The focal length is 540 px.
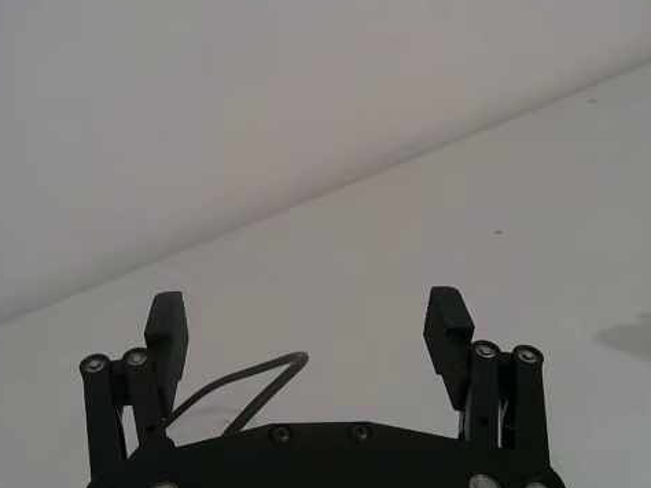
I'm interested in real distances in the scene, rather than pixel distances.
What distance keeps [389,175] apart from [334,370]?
290 millimetres

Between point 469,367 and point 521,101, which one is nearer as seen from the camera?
point 469,367

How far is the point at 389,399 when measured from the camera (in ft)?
1.053

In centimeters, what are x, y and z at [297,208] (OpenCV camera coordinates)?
(-3.0, -3.7, 56.8)

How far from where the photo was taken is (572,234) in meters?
0.428

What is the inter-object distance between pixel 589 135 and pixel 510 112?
10.9 centimetres

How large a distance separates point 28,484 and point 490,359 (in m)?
0.308

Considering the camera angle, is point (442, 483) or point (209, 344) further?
point (209, 344)

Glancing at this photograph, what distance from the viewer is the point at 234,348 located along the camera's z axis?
1.284ft

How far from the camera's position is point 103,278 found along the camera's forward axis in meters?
0.523

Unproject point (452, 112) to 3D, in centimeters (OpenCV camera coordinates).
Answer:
(13.9, -14.5, 61.7)

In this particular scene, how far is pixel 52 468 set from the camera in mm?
323

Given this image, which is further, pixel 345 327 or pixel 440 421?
pixel 345 327

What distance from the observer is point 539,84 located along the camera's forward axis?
654mm

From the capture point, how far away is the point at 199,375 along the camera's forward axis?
1.224 feet

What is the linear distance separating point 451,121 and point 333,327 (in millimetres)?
333

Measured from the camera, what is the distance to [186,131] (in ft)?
1.615

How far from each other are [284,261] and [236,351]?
0.116 m

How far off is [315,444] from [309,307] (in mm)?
310

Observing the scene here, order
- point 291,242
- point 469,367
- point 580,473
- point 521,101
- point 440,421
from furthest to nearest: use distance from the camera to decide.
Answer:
point 521,101 → point 291,242 → point 440,421 → point 580,473 → point 469,367

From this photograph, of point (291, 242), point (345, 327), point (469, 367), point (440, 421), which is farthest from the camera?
point (291, 242)

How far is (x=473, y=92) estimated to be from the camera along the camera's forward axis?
0.616m

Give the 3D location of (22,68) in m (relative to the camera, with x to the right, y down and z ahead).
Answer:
(-0.232, -0.135, 0.408)
